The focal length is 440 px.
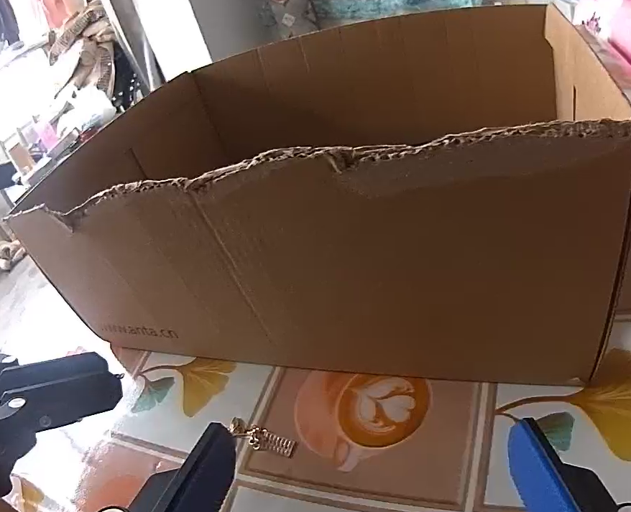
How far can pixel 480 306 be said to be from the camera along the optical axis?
0.136 metres

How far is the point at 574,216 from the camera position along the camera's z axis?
0.102 metres

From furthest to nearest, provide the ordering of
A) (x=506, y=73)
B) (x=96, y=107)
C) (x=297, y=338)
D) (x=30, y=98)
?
(x=30, y=98) → (x=96, y=107) → (x=506, y=73) → (x=297, y=338)

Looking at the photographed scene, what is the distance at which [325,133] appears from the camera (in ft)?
1.161

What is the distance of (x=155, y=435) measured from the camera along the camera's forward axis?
7.87 inches

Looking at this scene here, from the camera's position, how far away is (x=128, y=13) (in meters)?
1.605

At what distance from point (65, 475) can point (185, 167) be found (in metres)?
0.248

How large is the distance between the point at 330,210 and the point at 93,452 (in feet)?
0.618

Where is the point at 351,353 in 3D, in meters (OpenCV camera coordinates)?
(0.015, 0.040, 0.180)

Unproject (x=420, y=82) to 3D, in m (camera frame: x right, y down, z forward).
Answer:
(0.071, -0.128, 0.298)

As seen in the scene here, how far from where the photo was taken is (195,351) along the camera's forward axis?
0.229 metres

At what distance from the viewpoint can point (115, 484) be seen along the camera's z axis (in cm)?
18.3

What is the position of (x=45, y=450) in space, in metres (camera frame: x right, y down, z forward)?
(-0.172, 0.110, 0.217)

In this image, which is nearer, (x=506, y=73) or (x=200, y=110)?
(x=506, y=73)

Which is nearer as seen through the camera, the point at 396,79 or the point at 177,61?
the point at 396,79

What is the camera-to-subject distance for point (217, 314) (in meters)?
0.193

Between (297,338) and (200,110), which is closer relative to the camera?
(297,338)

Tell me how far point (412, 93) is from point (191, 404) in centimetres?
25.4

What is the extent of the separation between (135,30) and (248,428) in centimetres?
200.3

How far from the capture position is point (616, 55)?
0.422 metres

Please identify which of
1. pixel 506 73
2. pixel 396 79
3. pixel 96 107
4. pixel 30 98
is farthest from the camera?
pixel 30 98

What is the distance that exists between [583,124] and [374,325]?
0.339 ft

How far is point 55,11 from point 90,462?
101.97 inches
